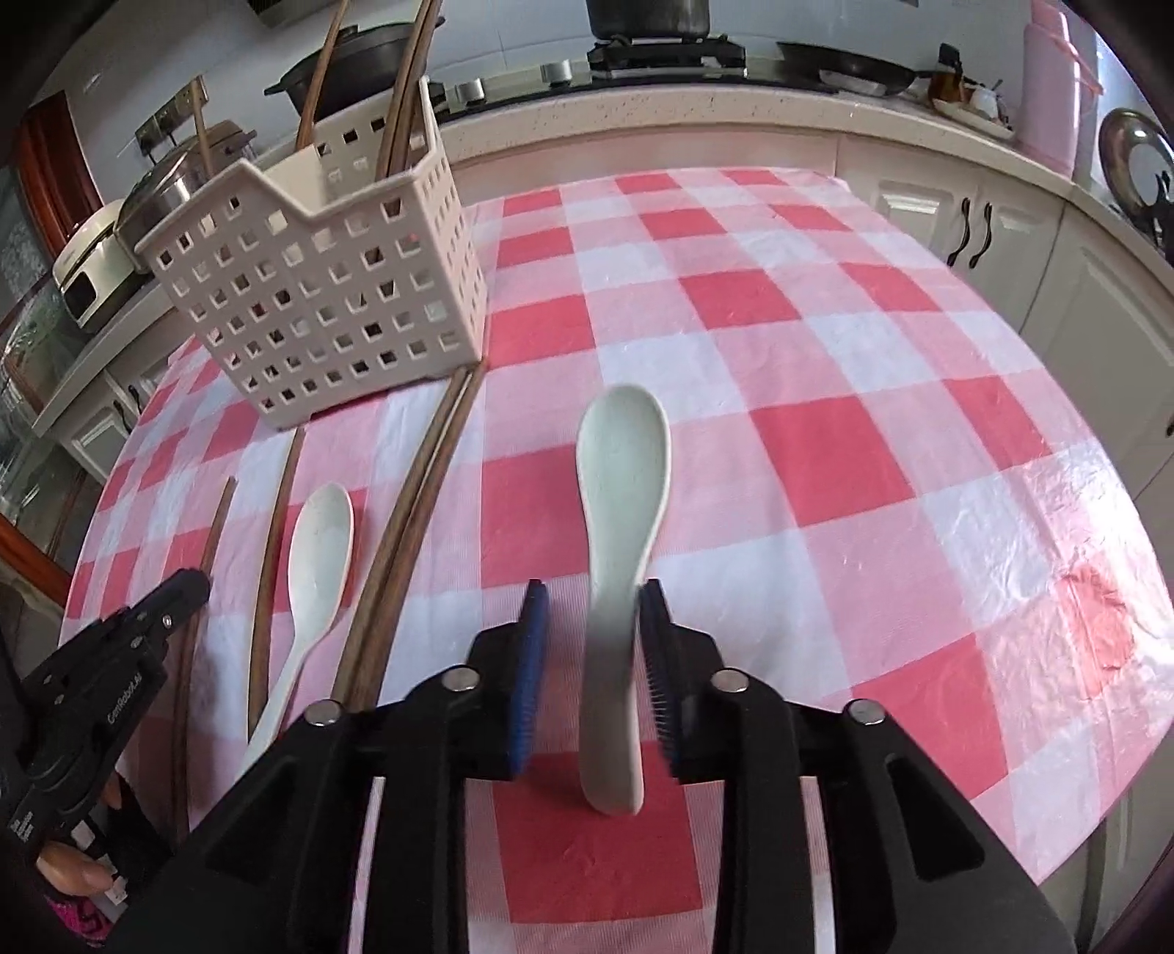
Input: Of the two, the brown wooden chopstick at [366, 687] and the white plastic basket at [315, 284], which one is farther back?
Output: white plastic basket
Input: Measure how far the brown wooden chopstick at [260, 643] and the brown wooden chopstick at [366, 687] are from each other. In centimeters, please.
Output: 6.4
